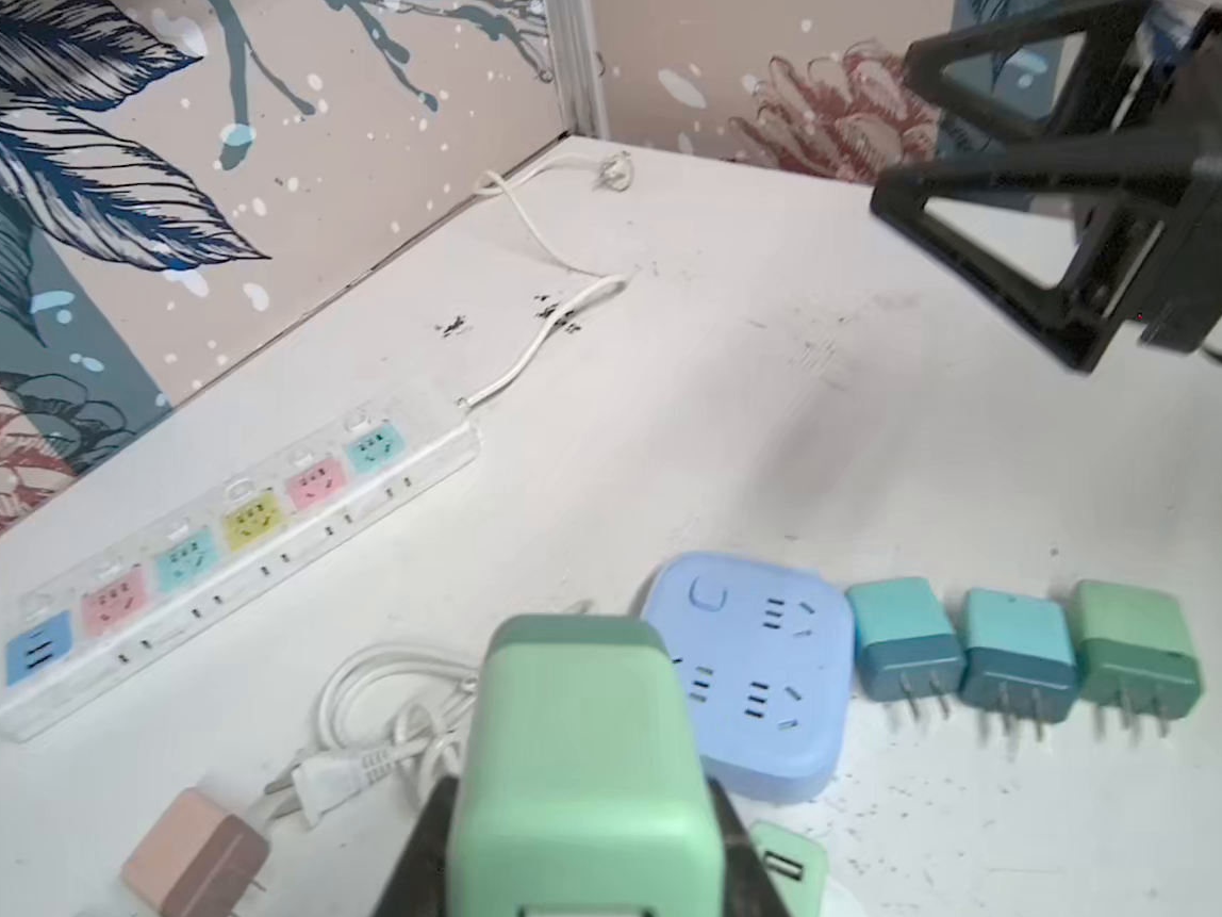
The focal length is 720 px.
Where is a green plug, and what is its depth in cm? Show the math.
Position in the image: (1137, 658)
Edge pixels: (1078, 659), (1191, 642)
Size in pixels = sqrt((1191 - 1078)**2 + (659 - 642)**2) = 114 px
Physical size ~ 4.6 cm
Distance = focal length * physical size / size in pixels = 720 * 4.6 / 114 = 29.1 cm
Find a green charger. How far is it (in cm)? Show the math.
Position in the image: (583, 853)
Edge pixels: (450, 835), (721, 835)
Size in pixels = 721 - 450 = 271 px
Physical size ~ 2.7 cm
Distance = focal length * physical size / size in pixels = 720 * 2.7 / 271 = 7.2 cm
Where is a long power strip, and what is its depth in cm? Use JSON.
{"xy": [136, 600], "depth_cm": 41.7}
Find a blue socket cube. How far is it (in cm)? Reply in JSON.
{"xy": [1017, 680], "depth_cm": 30.7}
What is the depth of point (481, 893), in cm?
6.9
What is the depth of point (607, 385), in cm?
52.9
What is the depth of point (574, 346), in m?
0.57
